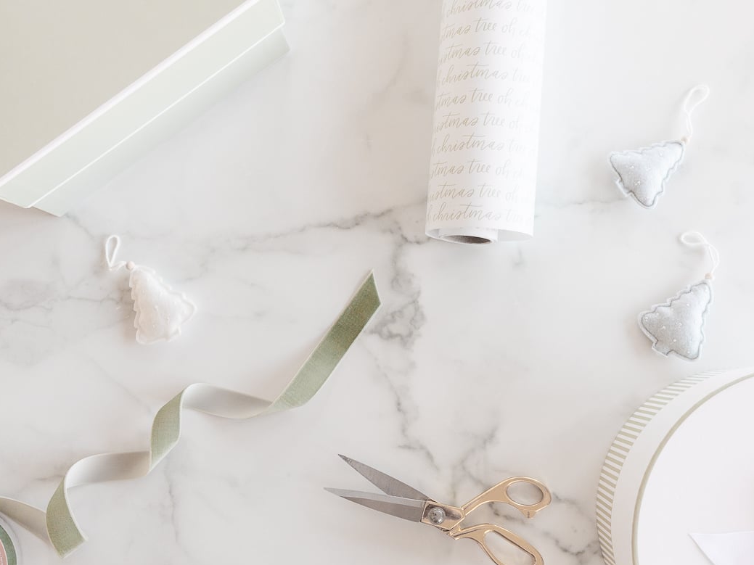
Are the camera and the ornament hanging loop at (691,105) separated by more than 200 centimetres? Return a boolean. False
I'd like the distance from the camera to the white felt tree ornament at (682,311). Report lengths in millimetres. 651 millimetres
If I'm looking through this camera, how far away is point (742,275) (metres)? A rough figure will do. 0.67 metres
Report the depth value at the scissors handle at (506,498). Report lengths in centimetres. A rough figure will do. 65 centimetres
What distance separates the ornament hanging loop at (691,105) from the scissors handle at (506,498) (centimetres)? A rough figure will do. 36 centimetres
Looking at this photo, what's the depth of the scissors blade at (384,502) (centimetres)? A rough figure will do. 63 centimetres
